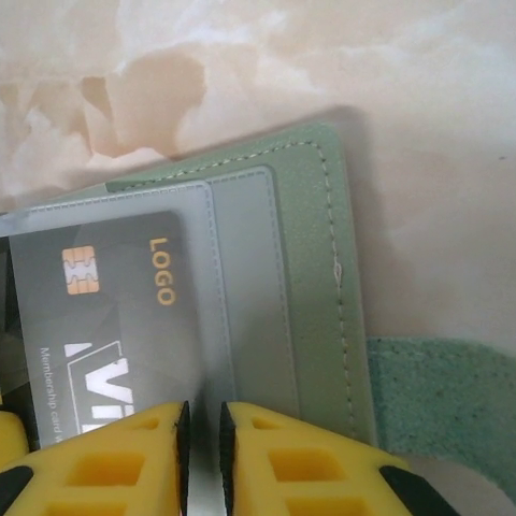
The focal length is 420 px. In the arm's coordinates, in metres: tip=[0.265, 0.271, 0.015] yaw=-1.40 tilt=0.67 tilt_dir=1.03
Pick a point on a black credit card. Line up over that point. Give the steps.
Black credit card: at (103, 319)
Spot straight below the gripper: (208, 422)
Error right in the picture ≈ -0.025 m
Error up in the picture ≈ 0.022 m
Picture right, in the arm's axes = (cos(yaw), sin(yaw)) = (cos(-1.40), sin(-1.40)) = (0.170, -0.985)
Picture up, in the arm's axes = (-sin(yaw), cos(yaw)) = (0.985, 0.170)
Move = error right × picture right + error up × picture up = -0.025 × (0.170, -0.985) + 0.022 × (0.985, 0.170) = (0.017, 0.028) m
Target = tip + move = (0.265, 0.271) + (0.017, 0.028) = (0.282, 0.299) m
Length of the move = √(0.017² + 0.028²) = 0.033 m
Lined up to begin with (within 0.02 m)? 0.033 ≥ 0.02, so no
